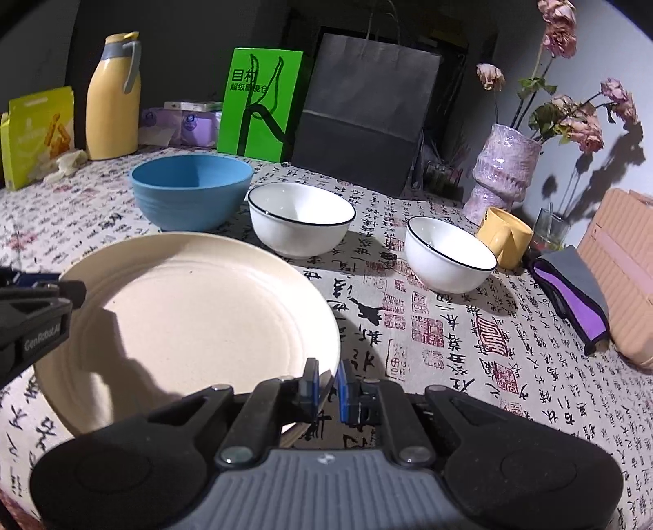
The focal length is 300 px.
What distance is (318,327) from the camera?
0.181m

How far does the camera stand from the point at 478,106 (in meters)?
1.830

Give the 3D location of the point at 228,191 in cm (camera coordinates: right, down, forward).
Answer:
(-10.2, -10.7, 29.0)

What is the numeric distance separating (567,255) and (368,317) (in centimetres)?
44.8

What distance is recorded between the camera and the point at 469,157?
6.091ft

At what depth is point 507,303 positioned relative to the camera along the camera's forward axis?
373 millimetres

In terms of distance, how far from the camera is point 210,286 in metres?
0.219

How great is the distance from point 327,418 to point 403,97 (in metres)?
0.595

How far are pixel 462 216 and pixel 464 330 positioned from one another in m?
0.459

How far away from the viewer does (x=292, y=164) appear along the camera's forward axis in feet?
2.163

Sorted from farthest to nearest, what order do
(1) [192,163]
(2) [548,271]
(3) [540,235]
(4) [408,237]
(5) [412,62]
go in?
(3) [540,235] > (5) [412,62] > (2) [548,271] > (1) [192,163] > (4) [408,237]

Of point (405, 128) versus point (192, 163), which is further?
point (405, 128)

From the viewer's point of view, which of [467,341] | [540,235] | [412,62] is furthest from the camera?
[540,235]

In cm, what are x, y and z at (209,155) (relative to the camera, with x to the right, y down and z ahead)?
(-16.5, -19.5, 37.1)

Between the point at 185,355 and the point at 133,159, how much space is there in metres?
0.618

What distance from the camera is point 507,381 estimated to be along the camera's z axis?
0.250 metres

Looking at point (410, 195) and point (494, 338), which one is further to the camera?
point (410, 195)

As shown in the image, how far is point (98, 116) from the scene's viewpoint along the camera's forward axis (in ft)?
1.490

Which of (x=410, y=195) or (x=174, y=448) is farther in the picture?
(x=410, y=195)

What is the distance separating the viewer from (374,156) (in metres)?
0.589

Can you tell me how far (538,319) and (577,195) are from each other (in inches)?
26.63

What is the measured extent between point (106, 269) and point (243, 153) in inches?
22.78

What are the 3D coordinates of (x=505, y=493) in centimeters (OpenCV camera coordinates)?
(3.2, 3.6, 3.9)
